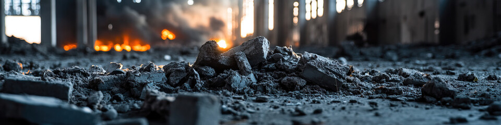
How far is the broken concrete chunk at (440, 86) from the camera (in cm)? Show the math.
Edge pixels: (423, 85), (456, 94)
Actual size ≈ 27.4 cm
Apparent size = √((456 - 423)² + (94 - 85)²) = 34 px
Focal length ≈ 390 px
Distance from the camera = focal length × actual size / apparent size = 390 × 27.4 / 34 = 314.3 cm
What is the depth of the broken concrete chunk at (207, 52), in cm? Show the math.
Edge pixels: (211, 40), (211, 67)
Actual size ≈ 28.4 cm
Apparent size = 67 - 40 = 27 px
Distance from the camera = focal length × actual size / apparent size = 390 × 28.4 / 27 = 410.2 cm
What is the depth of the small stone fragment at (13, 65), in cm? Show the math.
Edge pixels: (2, 65), (22, 68)
Actual size ≈ 34.1 cm
Apparent size = √((22 - 2)² + (68 - 65)²) = 20 px
Distance from the camera = focal length × actual size / apparent size = 390 × 34.1 / 20 = 665.0 cm
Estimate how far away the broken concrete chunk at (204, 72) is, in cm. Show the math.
Edge pixels: (195, 70), (215, 71)
Actual size ≈ 19.5 cm
Apparent size = √((215 - 195)² + (71 - 70)²) = 20 px
Distance from the camera = focal length × actual size / apparent size = 390 × 19.5 / 20 = 380.2 cm
